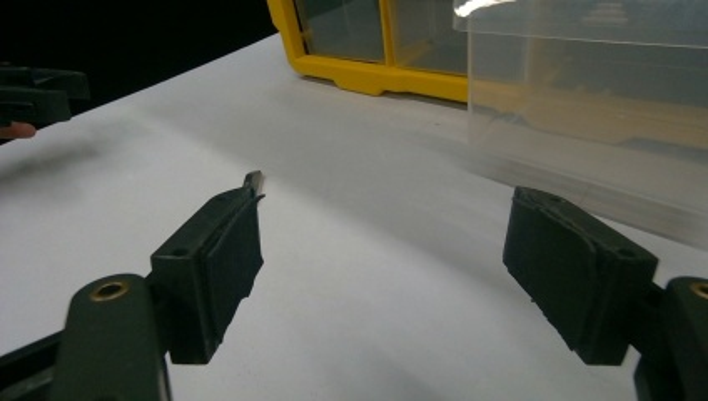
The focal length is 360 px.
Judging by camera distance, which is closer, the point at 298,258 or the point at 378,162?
the point at 298,258

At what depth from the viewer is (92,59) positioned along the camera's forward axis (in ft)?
1.948

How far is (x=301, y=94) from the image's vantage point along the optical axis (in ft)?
1.212

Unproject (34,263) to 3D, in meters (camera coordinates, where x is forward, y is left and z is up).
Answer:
(0.225, 0.199, -0.039)

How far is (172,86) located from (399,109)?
0.317 meters

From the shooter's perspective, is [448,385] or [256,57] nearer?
[448,385]

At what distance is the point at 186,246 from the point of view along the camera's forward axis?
0.071m

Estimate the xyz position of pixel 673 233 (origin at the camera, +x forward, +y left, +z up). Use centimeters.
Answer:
(16.4, -14.7, -1.4)

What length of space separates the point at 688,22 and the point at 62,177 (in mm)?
403

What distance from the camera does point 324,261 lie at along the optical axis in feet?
0.613

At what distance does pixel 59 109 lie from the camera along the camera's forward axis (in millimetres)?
274

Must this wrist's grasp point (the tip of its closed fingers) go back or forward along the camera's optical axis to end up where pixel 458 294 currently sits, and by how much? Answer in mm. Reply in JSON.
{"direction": "forward", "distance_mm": 46}

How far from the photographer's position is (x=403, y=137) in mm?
270

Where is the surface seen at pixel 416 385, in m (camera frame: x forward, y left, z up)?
(0.132, -0.023, -0.067)

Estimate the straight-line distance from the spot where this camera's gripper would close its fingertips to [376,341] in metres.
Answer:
0.060

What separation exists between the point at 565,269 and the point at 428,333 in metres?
0.079

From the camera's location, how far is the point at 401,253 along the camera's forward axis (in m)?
0.182

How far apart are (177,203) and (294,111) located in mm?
141

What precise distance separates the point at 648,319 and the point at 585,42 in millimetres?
116

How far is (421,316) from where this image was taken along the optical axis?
0.501ft

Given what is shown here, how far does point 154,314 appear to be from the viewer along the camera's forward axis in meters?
0.062

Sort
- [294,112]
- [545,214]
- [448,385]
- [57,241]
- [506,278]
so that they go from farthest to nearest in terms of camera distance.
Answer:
[294,112] → [57,241] → [506,278] → [448,385] → [545,214]

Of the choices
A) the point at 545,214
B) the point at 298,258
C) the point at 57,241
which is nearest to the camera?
the point at 545,214

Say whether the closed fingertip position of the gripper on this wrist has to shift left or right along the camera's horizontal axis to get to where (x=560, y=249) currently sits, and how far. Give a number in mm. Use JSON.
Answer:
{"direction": "right", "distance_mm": 37}

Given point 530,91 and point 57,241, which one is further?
point 57,241

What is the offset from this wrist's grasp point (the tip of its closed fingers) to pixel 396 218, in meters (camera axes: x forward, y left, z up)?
(0.091, -0.016, -0.001)

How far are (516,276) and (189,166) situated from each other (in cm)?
26.4
